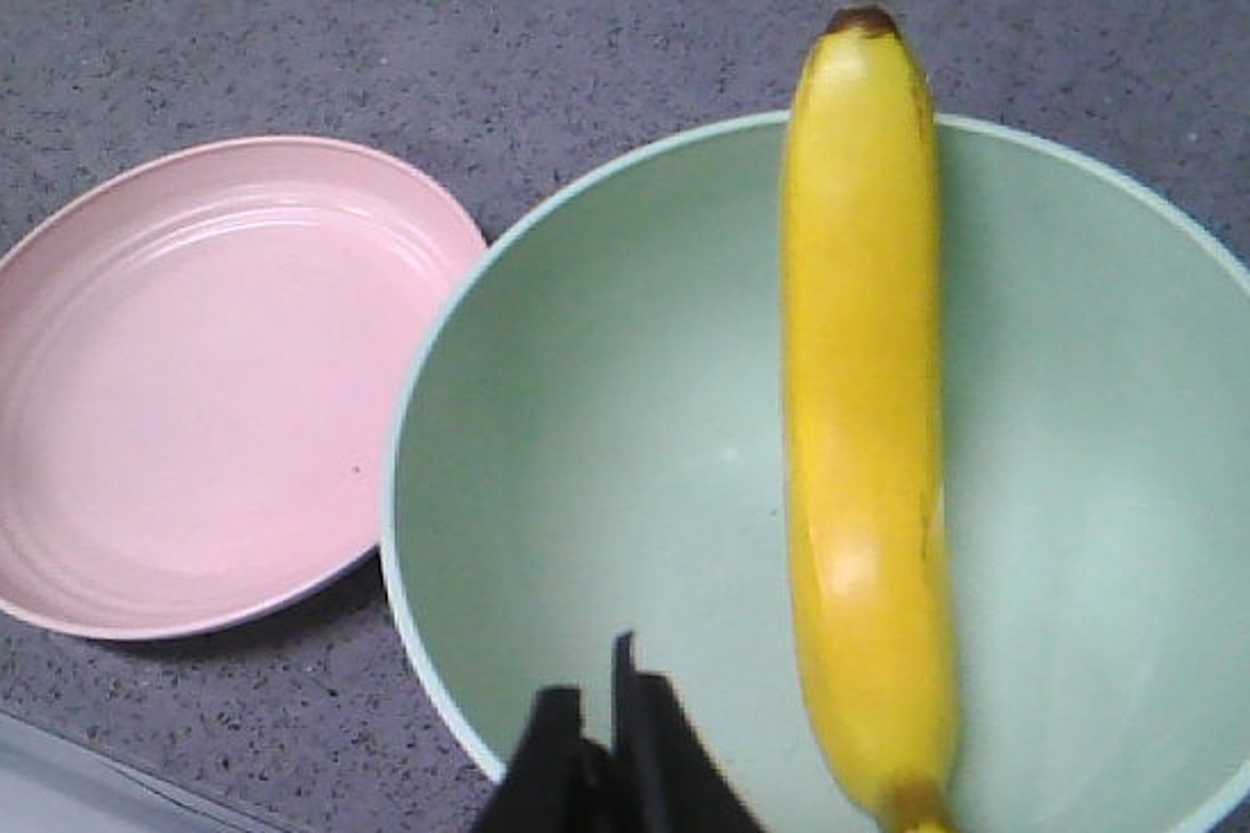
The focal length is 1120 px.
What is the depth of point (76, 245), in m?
0.411
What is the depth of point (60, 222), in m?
0.408
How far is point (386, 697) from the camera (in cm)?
32.8
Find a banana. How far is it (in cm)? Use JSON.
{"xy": [858, 174], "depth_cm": 25.8}
